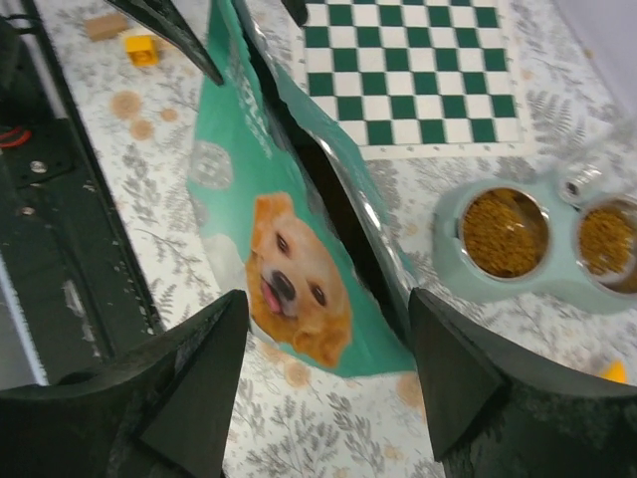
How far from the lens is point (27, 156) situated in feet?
1.717

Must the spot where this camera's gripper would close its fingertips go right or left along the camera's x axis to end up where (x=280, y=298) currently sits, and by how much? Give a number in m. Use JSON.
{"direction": "left", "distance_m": 0.028}

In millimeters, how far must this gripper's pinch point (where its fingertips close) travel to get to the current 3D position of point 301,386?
380

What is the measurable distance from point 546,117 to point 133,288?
60.3 cm

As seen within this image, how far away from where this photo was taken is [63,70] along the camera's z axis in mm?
560

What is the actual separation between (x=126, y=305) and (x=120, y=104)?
25.7 cm

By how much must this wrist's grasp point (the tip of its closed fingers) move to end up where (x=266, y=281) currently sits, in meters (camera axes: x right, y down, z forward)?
(-0.038, 0.008, 0.138)

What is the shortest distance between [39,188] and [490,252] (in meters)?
0.551

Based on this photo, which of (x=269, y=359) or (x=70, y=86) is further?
(x=70, y=86)

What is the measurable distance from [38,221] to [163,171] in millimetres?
153

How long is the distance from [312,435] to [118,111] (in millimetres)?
463

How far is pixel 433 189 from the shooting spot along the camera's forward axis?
56.8 cm

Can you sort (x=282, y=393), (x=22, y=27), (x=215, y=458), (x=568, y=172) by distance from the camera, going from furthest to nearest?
(x=22, y=27)
(x=568, y=172)
(x=282, y=393)
(x=215, y=458)

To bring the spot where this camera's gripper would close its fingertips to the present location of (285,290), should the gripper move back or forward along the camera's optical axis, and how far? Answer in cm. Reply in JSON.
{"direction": "forward", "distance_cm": 12.4}

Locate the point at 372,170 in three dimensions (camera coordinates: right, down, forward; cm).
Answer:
(7.2, -8.9, 56.5)

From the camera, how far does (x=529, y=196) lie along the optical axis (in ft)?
1.711

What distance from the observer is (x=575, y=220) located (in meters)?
0.518

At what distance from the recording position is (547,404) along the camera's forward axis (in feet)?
0.179

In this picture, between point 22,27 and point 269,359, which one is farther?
point 22,27

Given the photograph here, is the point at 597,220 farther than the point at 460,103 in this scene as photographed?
No

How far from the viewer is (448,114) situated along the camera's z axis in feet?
1.953

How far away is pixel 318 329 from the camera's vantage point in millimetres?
259

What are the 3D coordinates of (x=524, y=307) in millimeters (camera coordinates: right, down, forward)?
(264, 88, 543)

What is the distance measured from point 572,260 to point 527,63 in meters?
0.312

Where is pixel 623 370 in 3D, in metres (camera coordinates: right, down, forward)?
(0.361, 0.156, 0.492)

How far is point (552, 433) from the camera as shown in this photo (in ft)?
0.174

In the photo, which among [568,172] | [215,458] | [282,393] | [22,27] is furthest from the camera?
[22,27]
